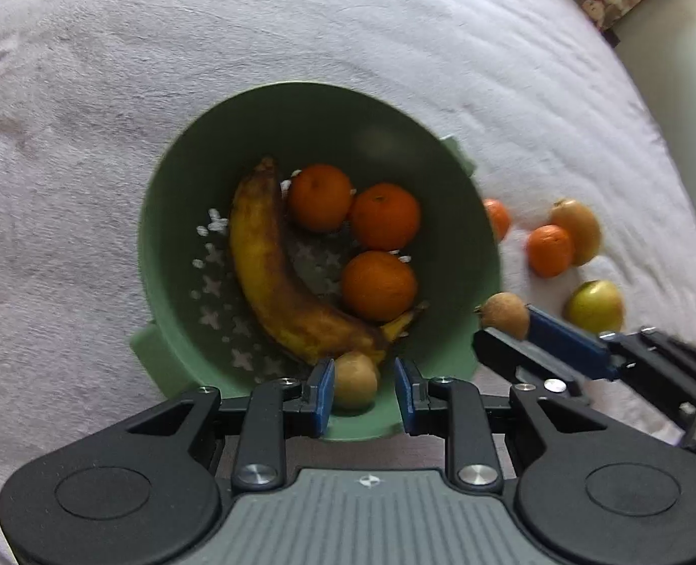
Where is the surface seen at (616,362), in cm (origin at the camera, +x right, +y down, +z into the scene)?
(11.4, 3.5, 12.9)

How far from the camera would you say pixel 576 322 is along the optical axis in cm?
29.6

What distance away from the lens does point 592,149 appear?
1.516 feet

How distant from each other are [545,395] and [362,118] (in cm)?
19.2

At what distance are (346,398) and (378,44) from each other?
369 mm

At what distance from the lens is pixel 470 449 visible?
0.07 m

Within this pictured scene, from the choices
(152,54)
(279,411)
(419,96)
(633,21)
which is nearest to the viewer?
(279,411)

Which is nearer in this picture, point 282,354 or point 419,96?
point 282,354

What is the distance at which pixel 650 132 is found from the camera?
2.308ft

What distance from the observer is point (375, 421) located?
15.8 centimetres

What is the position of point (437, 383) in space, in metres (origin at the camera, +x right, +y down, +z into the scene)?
(0.027, 0.031, 0.111)

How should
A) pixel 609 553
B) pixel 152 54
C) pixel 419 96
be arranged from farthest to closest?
pixel 419 96 → pixel 152 54 → pixel 609 553

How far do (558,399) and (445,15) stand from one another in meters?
0.57

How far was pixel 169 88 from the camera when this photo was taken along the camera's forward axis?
0.25m

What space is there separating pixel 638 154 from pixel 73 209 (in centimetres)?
89.3

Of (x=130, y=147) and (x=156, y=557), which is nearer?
(x=156, y=557)

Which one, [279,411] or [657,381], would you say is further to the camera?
[657,381]

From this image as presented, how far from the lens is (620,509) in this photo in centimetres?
4.2

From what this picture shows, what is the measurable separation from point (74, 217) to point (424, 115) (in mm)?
314

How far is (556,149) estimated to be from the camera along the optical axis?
1.340 ft

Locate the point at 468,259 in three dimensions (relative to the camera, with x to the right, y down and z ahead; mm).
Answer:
(74, -14, 224)

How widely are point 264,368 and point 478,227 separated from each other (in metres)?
0.15

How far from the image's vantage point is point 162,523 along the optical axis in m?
0.05
